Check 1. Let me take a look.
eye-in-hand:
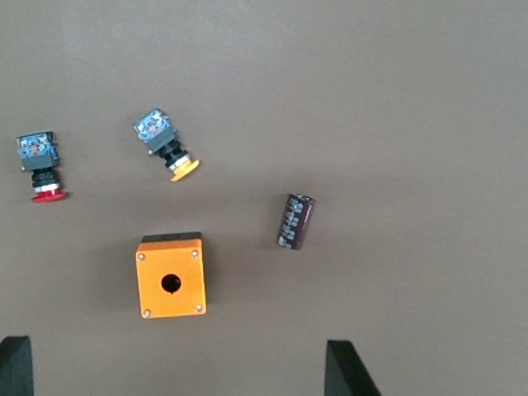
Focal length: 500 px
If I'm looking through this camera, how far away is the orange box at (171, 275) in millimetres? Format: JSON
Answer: {"answer_mm": 560}
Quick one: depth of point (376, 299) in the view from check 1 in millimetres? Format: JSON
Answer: {"answer_mm": 652}
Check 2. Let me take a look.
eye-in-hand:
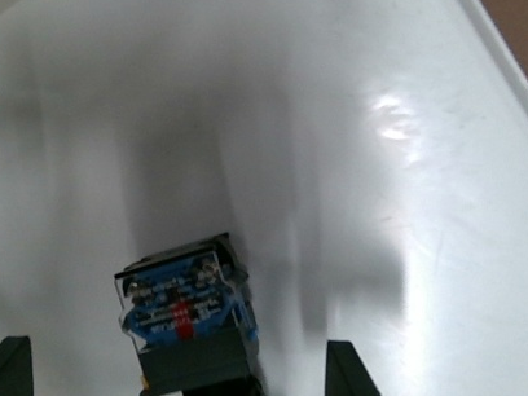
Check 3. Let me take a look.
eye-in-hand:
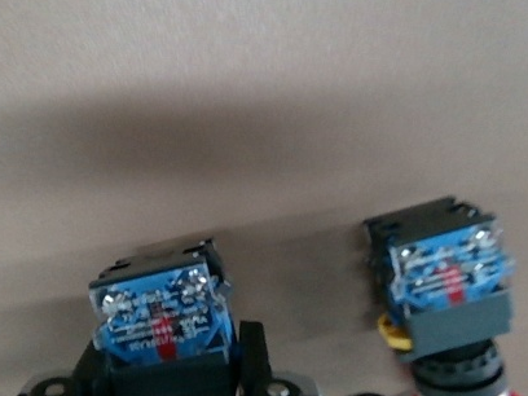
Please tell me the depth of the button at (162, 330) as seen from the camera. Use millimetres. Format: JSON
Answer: {"answer_mm": 135}
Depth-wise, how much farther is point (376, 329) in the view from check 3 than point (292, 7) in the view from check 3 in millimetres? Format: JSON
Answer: {"answer_mm": 34}
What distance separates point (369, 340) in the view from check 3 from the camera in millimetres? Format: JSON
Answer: {"answer_mm": 194}
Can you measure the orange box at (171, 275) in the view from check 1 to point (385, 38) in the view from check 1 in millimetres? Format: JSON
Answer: {"answer_mm": 363}
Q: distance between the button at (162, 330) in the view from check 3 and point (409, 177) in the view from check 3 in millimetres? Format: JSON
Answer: {"answer_mm": 99}
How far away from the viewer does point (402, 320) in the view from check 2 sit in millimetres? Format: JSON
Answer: {"answer_mm": 174}
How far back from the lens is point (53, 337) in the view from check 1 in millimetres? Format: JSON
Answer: {"answer_mm": 614}
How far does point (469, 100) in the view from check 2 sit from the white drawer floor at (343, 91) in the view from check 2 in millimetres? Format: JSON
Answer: {"answer_mm": 39}
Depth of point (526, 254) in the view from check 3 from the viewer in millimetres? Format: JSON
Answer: {"answer_mm": 193}
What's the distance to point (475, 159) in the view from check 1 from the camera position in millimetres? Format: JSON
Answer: {"answer_mm": 625}
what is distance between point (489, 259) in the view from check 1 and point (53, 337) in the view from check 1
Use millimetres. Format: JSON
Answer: {"answer_mm": 554}
